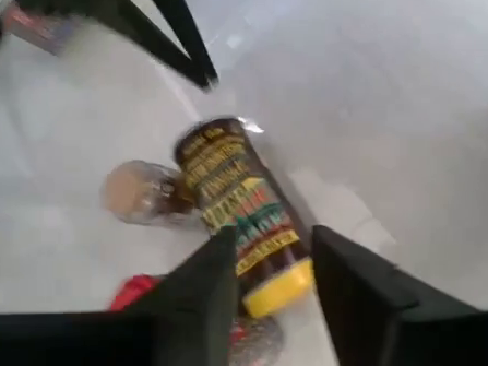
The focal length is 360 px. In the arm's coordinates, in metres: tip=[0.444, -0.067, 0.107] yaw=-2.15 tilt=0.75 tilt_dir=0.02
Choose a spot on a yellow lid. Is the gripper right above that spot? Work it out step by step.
Yellow lid: pixel (280, 292)
Where the gripper would land: (350, 253)
Offset right in the image ≈ -0.023 m
Offset up in the image ≈ -0.019 m
Image right, in the arm's axes = (cos(yaw), sin(yaw)) = (cos(-2.15), sin(-2.15)) = (-0.547, -0.837)
Image up, in the arm's axes = (-sin(yaw), cos(yaw)) = (0.837, -0.547)
Move = offset right × image right + offset up × image up = -0.023 × (-0.547, -0.837) + (-0.019) × (0.837, -0.547) = (-0.003, 0.030) m
Target = tip + move = (0.444, -0.067) + (-0.003, 0.030) = (0.441, -0.037) m
Distance to move = √((-0.003)² + 0.030²) = 0.030 m
Lined up (within 0.02 m)? 0.030 ≥ 0.02, so no
